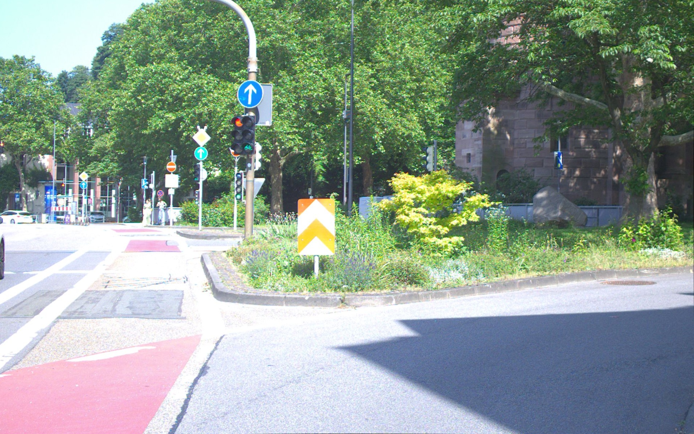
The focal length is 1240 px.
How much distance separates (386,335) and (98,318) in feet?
12.3

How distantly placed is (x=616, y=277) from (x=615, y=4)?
14.4 ft

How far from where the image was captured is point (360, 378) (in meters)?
9.99

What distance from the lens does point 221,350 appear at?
11811mm

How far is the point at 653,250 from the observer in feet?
74.2

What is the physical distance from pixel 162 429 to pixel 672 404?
11.9 feet

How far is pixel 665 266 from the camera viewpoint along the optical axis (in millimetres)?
20733

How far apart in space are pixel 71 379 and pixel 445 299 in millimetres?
7682

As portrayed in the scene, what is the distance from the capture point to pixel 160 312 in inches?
598

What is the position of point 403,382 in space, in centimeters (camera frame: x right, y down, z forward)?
(46, 134, 984)

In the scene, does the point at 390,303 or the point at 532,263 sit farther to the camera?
the point at 532,263

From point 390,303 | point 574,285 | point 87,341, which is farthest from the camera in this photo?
point 574,285

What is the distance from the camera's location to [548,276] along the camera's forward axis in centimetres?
1890

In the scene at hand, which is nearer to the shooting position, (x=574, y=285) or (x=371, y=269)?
(x=371, y=269)

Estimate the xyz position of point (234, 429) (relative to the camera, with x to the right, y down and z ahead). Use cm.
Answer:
(-72, 140, 805)

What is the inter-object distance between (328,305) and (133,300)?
2753mm

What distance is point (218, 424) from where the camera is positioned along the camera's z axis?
8281mm

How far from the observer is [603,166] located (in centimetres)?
6028

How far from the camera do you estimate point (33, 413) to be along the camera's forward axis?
847cm

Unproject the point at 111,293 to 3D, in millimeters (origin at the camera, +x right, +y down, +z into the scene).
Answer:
(-3461, 1187, 18399)

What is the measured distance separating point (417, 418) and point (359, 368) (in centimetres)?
212

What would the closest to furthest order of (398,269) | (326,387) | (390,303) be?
(326,387)
(390,303)
(398,269)
